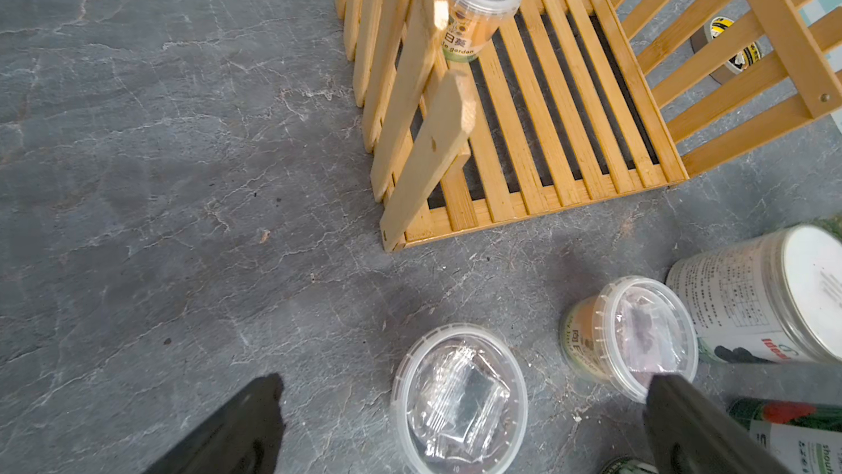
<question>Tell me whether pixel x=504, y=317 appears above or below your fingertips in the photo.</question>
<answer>above</answer>
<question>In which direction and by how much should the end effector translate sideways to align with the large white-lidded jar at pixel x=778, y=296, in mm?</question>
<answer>203 millimeters right</answer>
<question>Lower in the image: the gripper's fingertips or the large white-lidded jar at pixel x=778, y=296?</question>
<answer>the gripper's fingertips</answer>
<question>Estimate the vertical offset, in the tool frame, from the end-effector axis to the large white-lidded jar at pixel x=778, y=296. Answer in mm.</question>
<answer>81 millimeters down</answer>
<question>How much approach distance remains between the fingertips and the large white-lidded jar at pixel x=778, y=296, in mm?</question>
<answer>124 millimeters</answer>
